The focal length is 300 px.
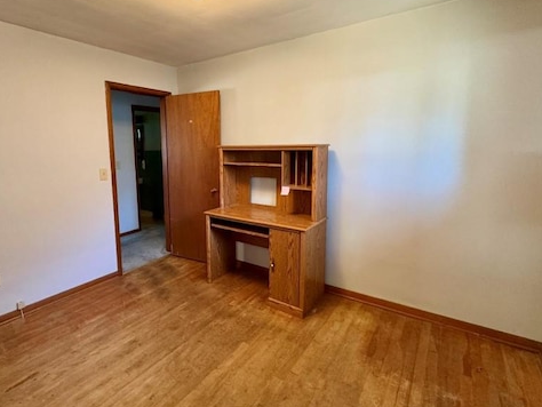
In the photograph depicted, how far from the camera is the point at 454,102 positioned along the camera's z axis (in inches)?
88.1

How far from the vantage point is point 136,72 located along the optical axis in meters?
3.01

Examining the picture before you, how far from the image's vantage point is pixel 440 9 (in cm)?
219

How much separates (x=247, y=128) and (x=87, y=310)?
229cm

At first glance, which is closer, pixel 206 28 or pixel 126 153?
pixel 206 28

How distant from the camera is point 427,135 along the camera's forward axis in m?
2.35

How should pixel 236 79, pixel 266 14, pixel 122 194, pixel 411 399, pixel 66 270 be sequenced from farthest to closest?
pixel 122 194 > pixel 236 79 > pixel 66 270 > pixel 266 14 > pixel 411 399

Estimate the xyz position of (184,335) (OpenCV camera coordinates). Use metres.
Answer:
(-0.66, 0.97, 2.20)

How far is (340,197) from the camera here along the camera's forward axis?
9.03 ft

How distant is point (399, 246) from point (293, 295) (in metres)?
0.95

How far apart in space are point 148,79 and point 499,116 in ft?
10.4

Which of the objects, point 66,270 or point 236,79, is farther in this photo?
point 236,79

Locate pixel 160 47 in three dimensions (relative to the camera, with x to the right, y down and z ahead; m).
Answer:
(-1.11, -1.56, 2.73)

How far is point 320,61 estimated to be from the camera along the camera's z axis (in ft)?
8.67

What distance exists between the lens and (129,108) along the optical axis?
14.1ft

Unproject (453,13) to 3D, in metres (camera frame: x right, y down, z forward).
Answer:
(1.24, -1.33, 2.16)

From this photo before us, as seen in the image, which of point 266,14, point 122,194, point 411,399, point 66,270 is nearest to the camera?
point 411,399

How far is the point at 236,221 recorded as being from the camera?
2759 millimetres

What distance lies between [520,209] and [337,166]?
4.01 ft

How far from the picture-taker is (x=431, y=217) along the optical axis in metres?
2.44

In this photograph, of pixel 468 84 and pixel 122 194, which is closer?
pixel 468 84

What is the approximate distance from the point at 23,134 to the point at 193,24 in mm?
1654

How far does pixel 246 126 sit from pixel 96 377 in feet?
8.12
